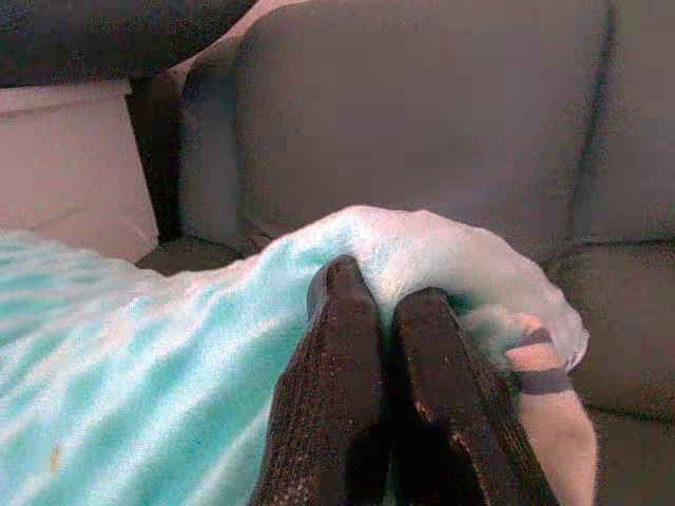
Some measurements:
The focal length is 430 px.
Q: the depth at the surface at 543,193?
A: It's roughly 57.6 cm from the lens.
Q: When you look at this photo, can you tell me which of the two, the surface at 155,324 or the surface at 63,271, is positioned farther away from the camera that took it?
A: It would be the surface at 63,271.
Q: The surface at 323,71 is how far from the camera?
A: Somewhere near 59.7 cm.
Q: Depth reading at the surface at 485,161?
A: 56.2 cm or so.
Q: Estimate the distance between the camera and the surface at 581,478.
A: It's 7.7 cm away.
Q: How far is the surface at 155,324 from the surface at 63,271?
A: About 12.3 cm, straight-line.
